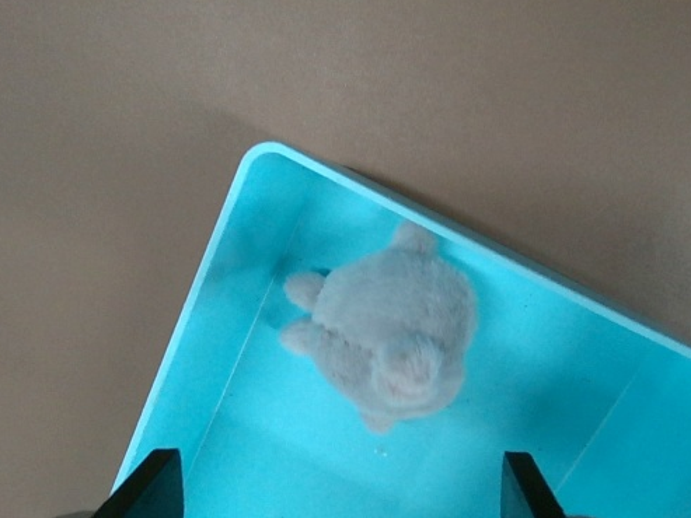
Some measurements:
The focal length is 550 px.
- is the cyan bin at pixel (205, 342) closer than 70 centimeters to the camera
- Yes.
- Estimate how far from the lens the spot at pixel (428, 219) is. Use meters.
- The spot at pixel (428, 219) sits about 0.219 meters away.
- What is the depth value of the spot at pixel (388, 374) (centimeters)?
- About 23.2 centimeters from the camera.
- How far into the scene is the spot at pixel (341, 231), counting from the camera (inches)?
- The camera is 12.8 inches from the spot at pixel (341, 231).
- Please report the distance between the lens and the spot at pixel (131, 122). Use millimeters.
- Depth: 338 millimeters.
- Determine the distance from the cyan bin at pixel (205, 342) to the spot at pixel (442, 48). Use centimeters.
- My estimate is 20.2 centimeters.
